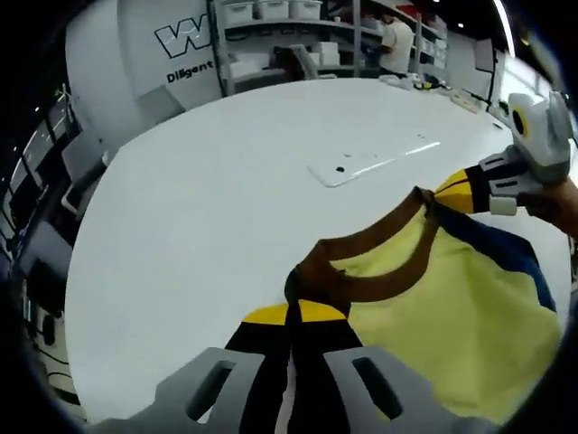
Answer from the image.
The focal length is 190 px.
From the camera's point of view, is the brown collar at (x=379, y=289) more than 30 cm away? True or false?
False.
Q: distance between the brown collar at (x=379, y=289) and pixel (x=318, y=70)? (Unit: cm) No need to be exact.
Roughly 223 cm.
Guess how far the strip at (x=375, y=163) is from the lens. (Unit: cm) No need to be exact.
23 cm, roughly.
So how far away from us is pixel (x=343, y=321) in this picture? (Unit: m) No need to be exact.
I'd estimate 0.08 m.
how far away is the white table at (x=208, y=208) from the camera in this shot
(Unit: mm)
Looks like 200 mm.
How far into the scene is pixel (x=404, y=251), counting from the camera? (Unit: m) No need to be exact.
Roughly 0.14 m from the viewpoint.
